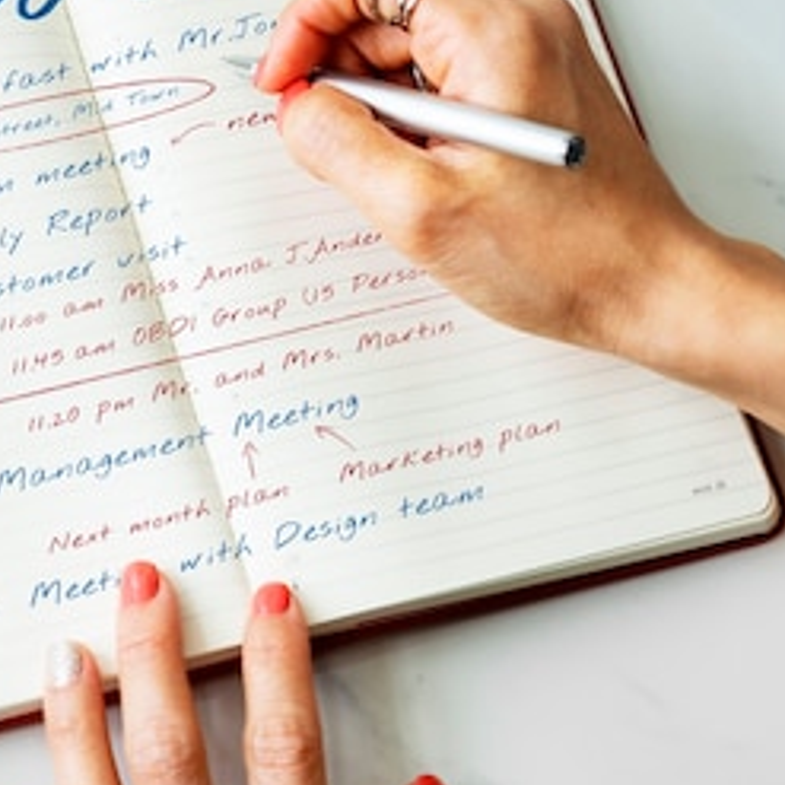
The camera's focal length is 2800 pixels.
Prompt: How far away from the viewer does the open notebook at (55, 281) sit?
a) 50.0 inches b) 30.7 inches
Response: b)

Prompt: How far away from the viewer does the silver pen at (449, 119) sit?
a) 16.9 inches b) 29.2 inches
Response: b)

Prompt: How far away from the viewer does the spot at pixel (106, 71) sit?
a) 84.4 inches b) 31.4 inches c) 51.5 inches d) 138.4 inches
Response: b)

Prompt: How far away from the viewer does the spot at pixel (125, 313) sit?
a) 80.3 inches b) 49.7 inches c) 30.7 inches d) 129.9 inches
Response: c)

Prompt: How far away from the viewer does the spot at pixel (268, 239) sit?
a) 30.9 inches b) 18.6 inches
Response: a)

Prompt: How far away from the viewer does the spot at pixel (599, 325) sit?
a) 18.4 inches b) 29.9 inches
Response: b)

